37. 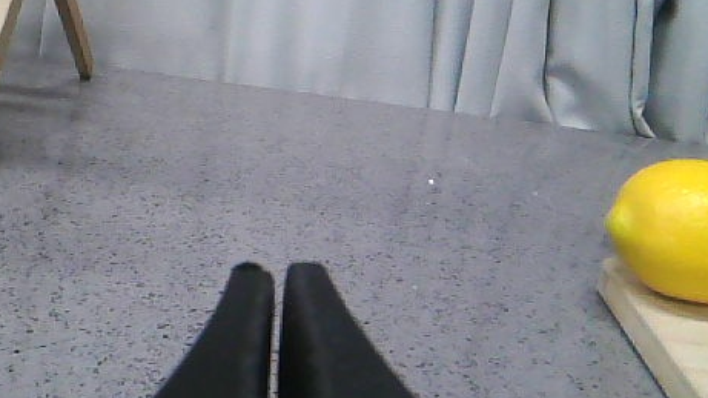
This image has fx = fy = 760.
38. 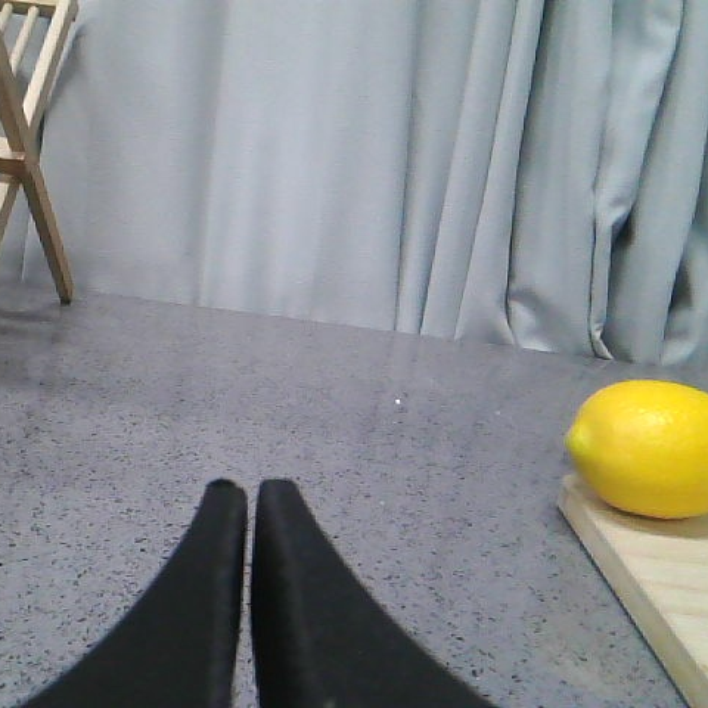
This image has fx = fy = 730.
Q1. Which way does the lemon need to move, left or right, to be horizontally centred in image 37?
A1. left

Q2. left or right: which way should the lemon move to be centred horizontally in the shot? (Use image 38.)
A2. left

